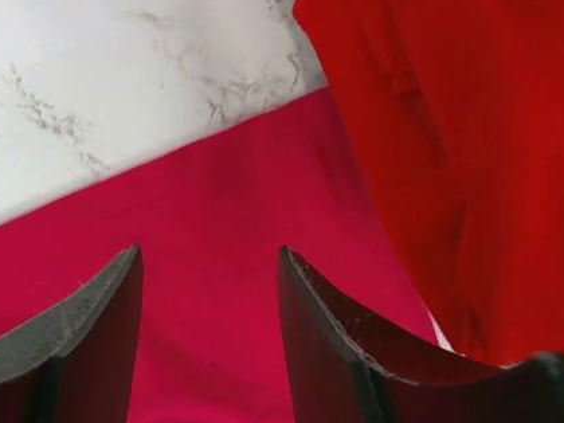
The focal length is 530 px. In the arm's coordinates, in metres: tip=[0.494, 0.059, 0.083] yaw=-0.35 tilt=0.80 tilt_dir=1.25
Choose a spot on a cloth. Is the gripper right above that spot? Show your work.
Cloth: pixel (210, 210)
Going straight down, the gripper lands at: (213, 231)
Offset right in the image ≈ -0.001 m
Offset up in the image ≈ 0.009 m
Image right, in the arm's axes = (cos(yaw), sin(yaw)) = (cos(-0.35), sin(-0.35)) = (0.939, -0.343)
Image up, in the arm's axes = (-sin(yaw), cos(yaw)) = (0.343, 0.939)
Move = offset right · image right + offset up · image up = -0.001 · (0.939, -0.343) + 0.009 · (0.343, 0.939) = (0.002, 0.009) m
New position = tip + move = (0.494, 0.059) + (0.002, 0.009) = (0.496, 0.068) m
Length of the move = √(0.002² + 0.009²) = 0.009 m
Lined up (within 0.02 m)? 0.009 < 0.02, so yes
